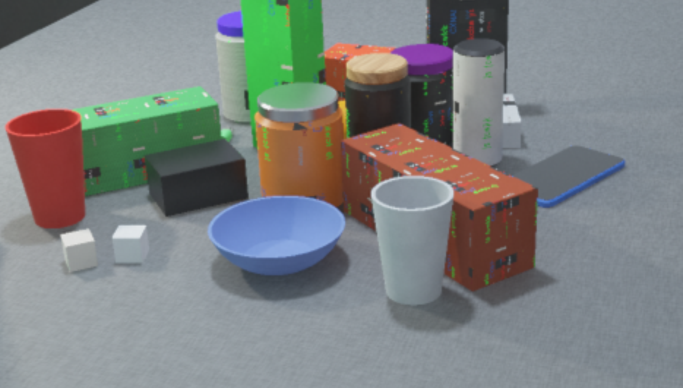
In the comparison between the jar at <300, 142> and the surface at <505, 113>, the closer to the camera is the jar at <300, 142>.
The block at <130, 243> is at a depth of 97.7 cm.
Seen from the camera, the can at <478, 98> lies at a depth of 111.1 cm.
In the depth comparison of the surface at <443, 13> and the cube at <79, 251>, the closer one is the cube at <79, 251>.
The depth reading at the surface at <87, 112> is 115.0 cm.
